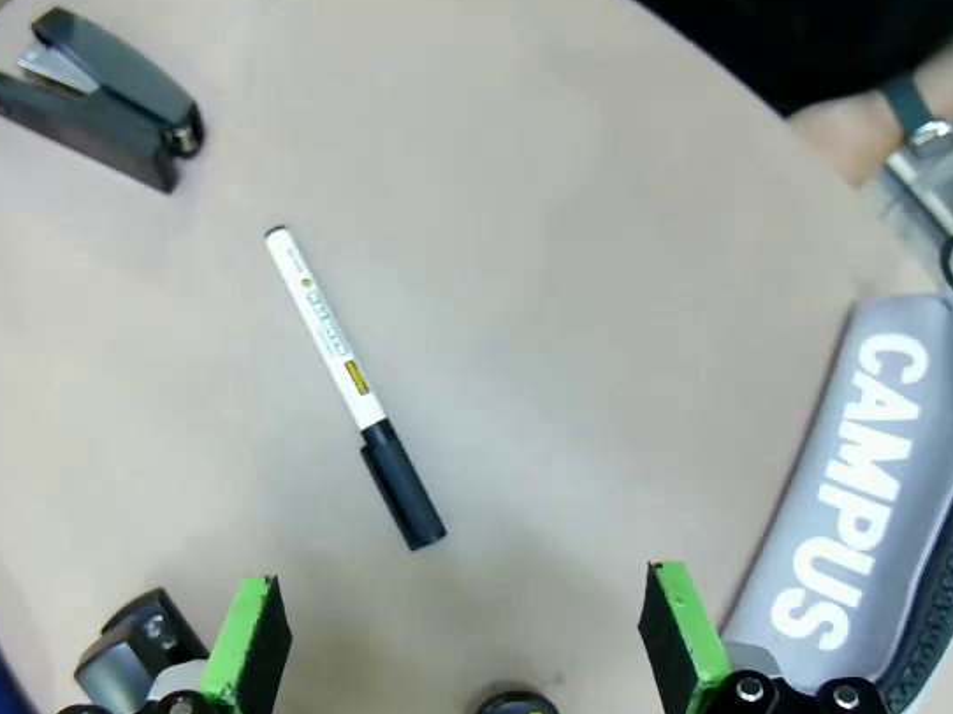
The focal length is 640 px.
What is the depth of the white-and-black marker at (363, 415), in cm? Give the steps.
Physical size ≈ 13.8 cm
Opposite edges: (269, 231), (429, 542)
Size in pixels = √((429 − 269)² + (542 − 231)²) = 350 px
Distance from the camera = focal length × physical size ÷ size in pixels = 640 × 13.8 ÷ 350 = 25.2 cm
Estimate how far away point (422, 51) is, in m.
0.266
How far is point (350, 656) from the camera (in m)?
0.238
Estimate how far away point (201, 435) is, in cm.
23.9
